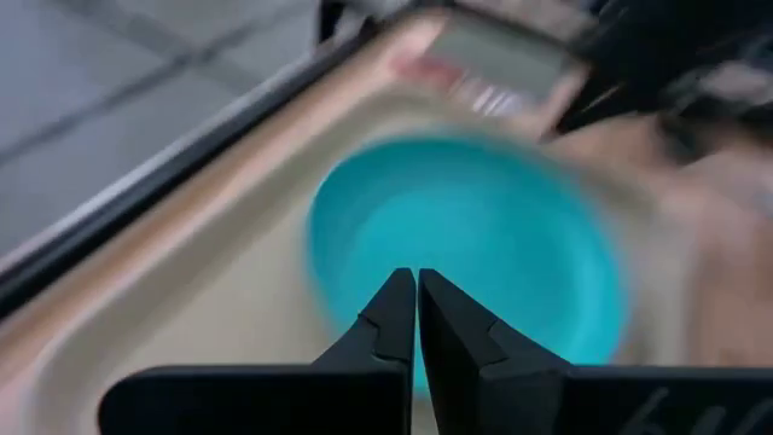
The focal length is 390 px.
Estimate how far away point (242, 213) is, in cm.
33.4
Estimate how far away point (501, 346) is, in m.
0.064
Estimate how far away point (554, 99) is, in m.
0.533
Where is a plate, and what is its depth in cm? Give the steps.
Pixel: (484, 253)
Opposite edges: (309, 222), (617, 263)
Apparent span = √((617 − 309)² + (263 − 222)²) = 311 px
True span ≈ 25.6 cm
Distance = focal length × true span ÷ apparent span = 390 × 25.6 ÷ 311 = 32.1 cm
